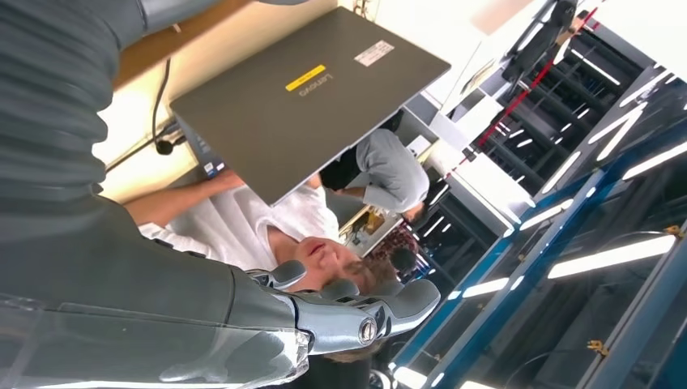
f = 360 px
Which one is less deep in the scene, the point at x=202, y=152 or the point at x=249, y=214?
point at x=202, y=152
Give me the range from the camera to the point at x=182, y=231. Use cm.
81.9
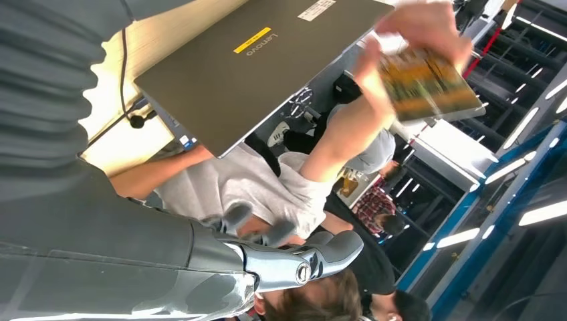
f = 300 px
Which one is less deep in the scene, the point at x=369, y=18 or the point at x=184, y=186?
point at x=369, y=18
Give me the range from the camera to the point at x=127, y=190. Use cm.
69.3
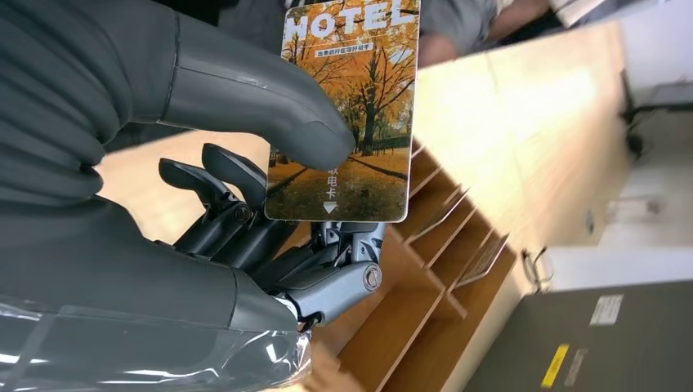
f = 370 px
Give me the range from the camera to the point at x=435, y=186. Use cm.
40.7
